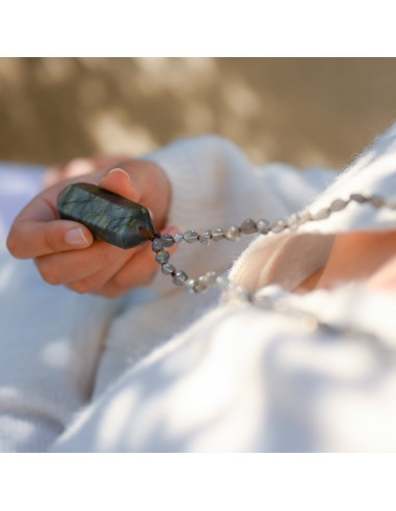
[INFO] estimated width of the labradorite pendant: 3 centimetres
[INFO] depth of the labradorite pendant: 54 centimetres
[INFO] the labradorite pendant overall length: 6 centimetres
